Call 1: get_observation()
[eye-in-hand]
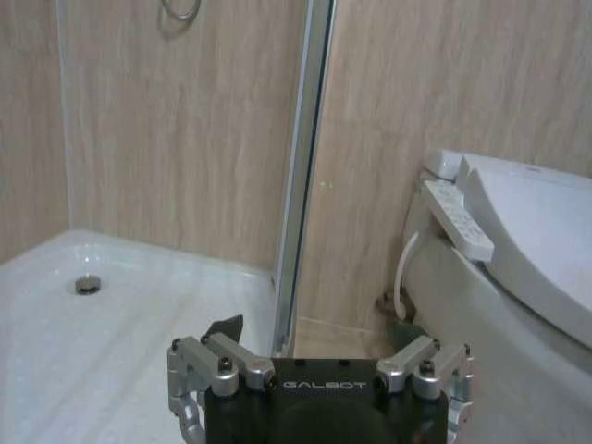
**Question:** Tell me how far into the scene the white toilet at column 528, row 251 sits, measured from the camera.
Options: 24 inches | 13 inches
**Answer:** 24 inches

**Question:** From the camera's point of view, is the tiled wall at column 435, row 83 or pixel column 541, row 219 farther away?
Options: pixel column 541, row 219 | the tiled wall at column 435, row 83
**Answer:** the tiled wall at column 435, row 83

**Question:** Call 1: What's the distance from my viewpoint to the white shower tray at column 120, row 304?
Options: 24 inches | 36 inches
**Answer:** 36 inches

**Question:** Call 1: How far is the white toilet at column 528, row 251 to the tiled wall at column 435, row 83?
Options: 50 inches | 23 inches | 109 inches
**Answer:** 23 inches

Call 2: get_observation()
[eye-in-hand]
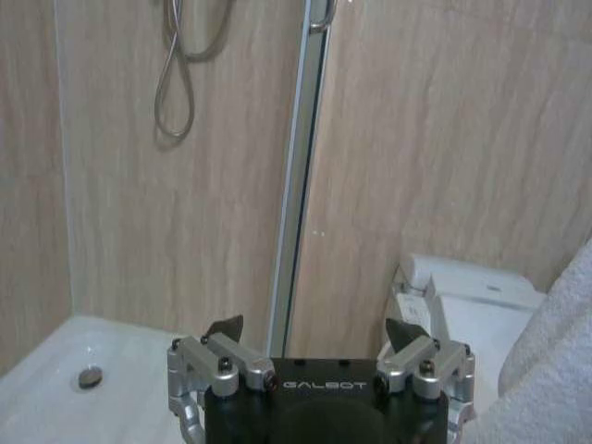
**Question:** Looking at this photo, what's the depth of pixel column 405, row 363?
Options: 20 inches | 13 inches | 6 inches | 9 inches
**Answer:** 6 inches

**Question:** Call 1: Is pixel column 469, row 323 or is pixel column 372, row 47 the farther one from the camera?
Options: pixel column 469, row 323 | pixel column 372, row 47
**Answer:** pixel column 372, row 47

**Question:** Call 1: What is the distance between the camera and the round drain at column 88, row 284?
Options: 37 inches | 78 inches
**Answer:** 37 inches

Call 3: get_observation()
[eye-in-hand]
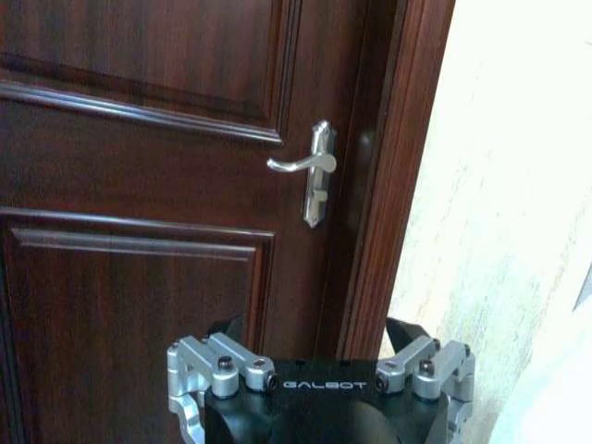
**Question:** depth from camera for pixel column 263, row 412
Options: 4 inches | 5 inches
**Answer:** 5 inches

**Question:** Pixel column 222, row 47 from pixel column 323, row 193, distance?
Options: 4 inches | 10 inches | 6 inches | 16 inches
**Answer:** 10 inches

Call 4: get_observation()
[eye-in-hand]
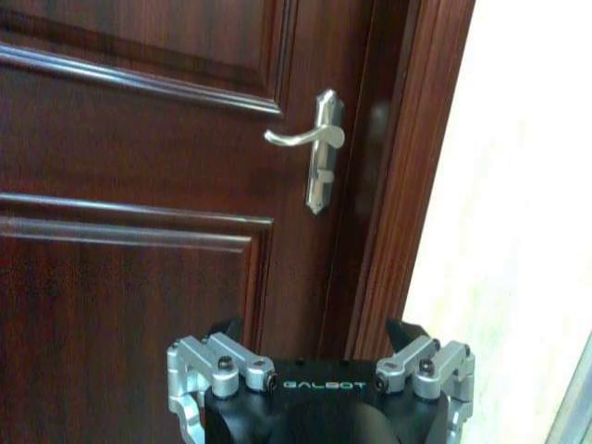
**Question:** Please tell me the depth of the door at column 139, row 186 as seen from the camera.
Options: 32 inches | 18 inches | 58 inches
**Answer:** 18 inches

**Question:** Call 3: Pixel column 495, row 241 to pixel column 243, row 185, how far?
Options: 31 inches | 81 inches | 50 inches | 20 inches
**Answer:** 20 inches

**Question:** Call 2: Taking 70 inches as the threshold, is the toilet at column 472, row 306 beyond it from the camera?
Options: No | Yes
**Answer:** No

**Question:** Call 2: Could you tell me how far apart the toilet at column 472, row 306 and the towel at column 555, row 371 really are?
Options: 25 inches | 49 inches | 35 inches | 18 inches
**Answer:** 25 inches

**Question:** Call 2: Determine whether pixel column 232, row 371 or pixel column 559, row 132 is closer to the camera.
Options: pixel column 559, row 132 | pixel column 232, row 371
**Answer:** pixel column 232, row 371

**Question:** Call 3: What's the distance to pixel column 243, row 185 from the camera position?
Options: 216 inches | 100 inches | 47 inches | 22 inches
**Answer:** 22 inches

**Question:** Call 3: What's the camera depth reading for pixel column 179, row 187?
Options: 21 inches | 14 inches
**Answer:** 21 inches

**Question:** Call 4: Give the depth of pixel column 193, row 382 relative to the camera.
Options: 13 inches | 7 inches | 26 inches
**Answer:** 7 inches

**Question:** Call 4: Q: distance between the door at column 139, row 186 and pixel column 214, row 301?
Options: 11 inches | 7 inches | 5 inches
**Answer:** 7 inches

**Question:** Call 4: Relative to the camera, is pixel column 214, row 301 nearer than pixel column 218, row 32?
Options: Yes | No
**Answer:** No

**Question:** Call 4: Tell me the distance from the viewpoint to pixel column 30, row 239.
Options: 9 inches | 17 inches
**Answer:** 17 inches

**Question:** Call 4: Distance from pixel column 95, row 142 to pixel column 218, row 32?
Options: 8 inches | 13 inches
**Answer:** 8 inches

